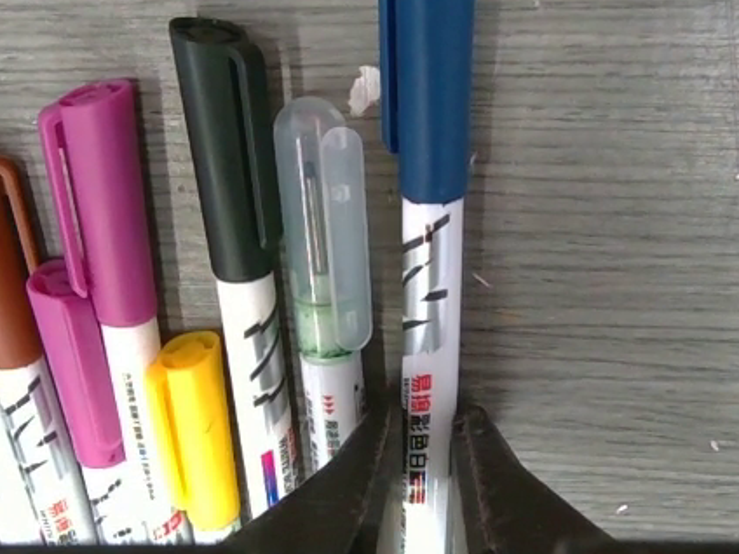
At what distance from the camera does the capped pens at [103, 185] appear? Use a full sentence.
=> The distance between the lens and the capped pens at [103, 185] is 0.129 metres.
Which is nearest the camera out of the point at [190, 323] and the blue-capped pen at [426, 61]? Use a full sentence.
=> For the point at [190, 323] versus the blue-capped pen at [426, 61], closer to the camera is the blue-capped pen at [426, 61].
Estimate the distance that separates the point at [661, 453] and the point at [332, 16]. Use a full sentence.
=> A straight line from the point at [661, 453] to the point at [332, 16] would be 0.100 metres long.
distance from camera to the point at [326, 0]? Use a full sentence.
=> The distance between the lens and the point at [326, 0] is 0.120 metres.
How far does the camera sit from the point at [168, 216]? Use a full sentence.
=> The point at [168, 216] sits 0.141 metres from the camera.
